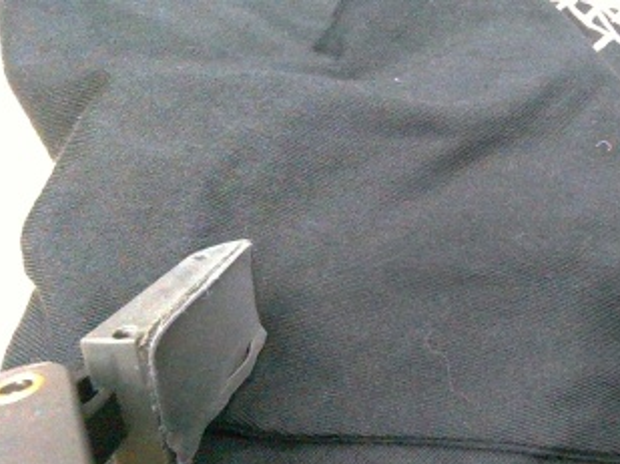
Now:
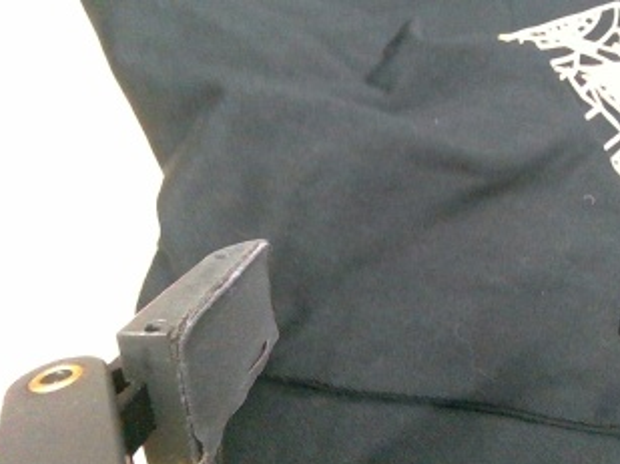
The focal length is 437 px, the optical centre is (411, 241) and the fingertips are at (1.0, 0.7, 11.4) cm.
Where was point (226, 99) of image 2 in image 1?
[112, 89]
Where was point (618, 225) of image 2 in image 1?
out of view
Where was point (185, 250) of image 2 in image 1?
[56, 279]
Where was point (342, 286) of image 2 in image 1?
[278, 297]
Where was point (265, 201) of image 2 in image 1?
[166, 204]
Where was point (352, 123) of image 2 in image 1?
[278, 94]
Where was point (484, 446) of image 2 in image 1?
out of view
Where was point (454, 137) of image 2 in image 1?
[415, 92]
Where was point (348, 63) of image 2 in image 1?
[292, 32]
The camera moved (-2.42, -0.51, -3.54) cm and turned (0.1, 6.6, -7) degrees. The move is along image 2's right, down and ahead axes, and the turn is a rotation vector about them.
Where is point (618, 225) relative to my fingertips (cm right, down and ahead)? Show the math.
Match in image 1: out of view, so can't triangulate
Estimated depth ≈ 16.0 cm
Right of the camera = (x − centre x) × depth / focal length = (618 − 411) × 16.0 / 437 = 7.6 cm
Down from the camera = (y − centre y) × depth / focal length = (225 − 241) × 16.0 / 437 = -0.6 cm
From the fingertips = (right, down, depth) − fingertips = (7.6, -0.6, 16.0) − (1.0, 0.7, 11.4) = (6.6, -1.3, 4.6) cm
Would the fingertips close on that exact spot? no
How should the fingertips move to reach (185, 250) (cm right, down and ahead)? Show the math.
Match in image 1: (56, 279)
Lens distortion: small
With the camera's turn undone = (56, 279) rotated by (-0.1, -6.6, 7) degrees = (-39, 232)
Parallax in x = -39 − 185 = -224 px
Pixels from centre = -39 − 411 = -450 px
Depth = (focal length × move right − pixels from centre × move ahead) / parallax = (437 × (-2.42) − (-450) × (-3.54)) / (-224) = (-1057.54 − 1593) / (-224) = -2650.54 / (-224) = 11.8 cm
Right of the camera = (x − centre x) × depth / focal length = (185 − 411) × 11.8 / 437 = -6.1 cm
Down from the camera = (y − centre y) × depth / focal length = (250 − 241) × 11.8 / 437 = 0.2 cm
From the fingertips = (right, down, depth) − fingertips = (-6.1, 0.2, 11.8) − (1.0, 0.7, 11.4) = (-7.1, -0.5, 0.4) cm
Would the fingertips close on that exact spot? no
